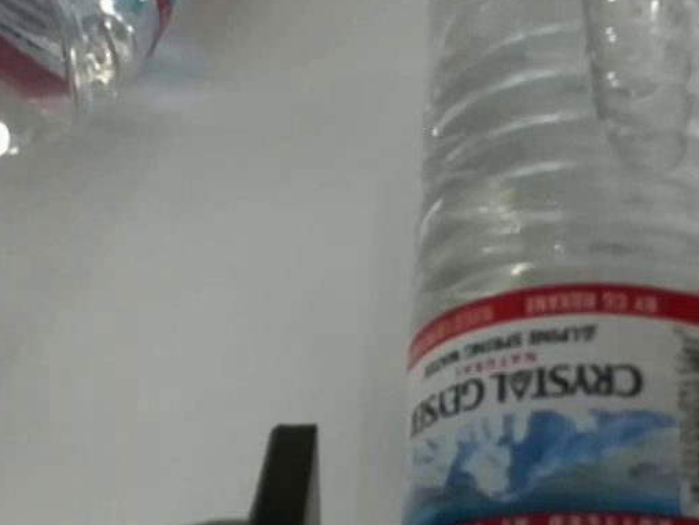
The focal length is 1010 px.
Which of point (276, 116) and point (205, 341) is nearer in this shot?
point (205, 341)

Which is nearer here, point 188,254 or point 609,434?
point 609,434

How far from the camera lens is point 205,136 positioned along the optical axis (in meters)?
0.233

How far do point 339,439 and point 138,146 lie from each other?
0.268 feet

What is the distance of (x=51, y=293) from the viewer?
8.29 inches

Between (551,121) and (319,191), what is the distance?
0.069 m

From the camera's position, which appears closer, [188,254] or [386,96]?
[188,254]

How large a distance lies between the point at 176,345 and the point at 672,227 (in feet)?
0.331

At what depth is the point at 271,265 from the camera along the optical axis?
21.8cm

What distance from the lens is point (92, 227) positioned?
0.219 meters

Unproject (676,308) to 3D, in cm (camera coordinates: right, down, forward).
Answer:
(5.0, 0.7, 15.3)

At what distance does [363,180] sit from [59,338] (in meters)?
0.075

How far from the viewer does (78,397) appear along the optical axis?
20.0 centimetres

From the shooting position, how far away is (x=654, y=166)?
6.60 inches

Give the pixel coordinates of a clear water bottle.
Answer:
(584,194)

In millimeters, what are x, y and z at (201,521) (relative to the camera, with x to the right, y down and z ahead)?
(-28, 49, 189)

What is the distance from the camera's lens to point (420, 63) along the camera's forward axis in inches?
9.78

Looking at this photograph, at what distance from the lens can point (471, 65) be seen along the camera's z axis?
0.622 feet
